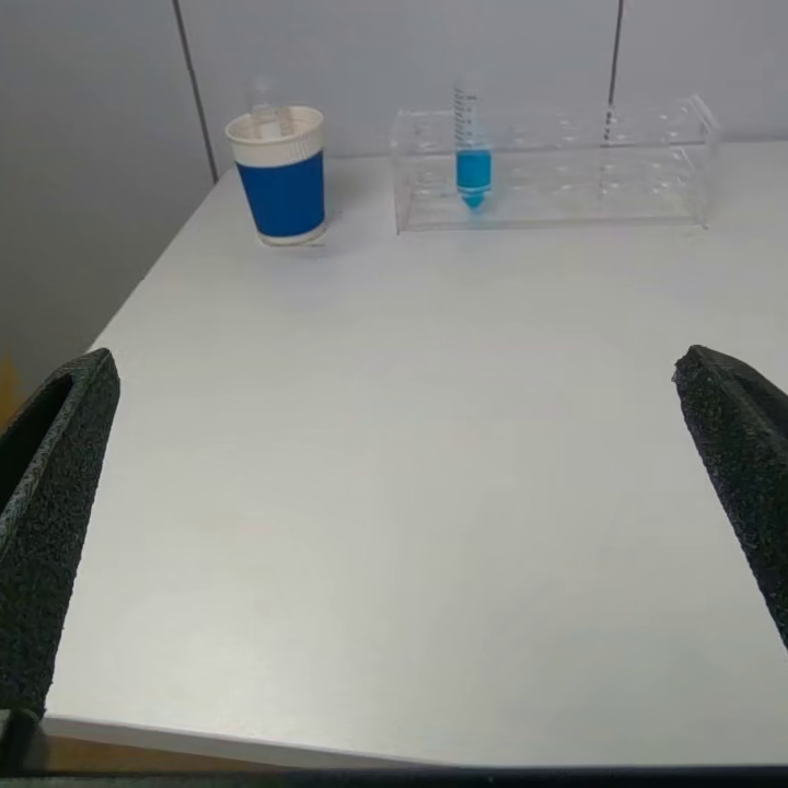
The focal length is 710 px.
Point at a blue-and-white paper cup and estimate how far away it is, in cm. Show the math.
Position in the image: (279, 162)
Opposite edges: (241, 176), (322, 174)
Span in the image = √((322 - 241)² + (176 - 174)²) = 81 px
Actual span ≈ 6.5 cm
Distance = focal length · actual span / span in the image = 710 · 6.5 / 81 = 57.0 cm
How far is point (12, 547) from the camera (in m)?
0.080
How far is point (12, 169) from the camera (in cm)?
85.1
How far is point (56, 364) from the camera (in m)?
1.081
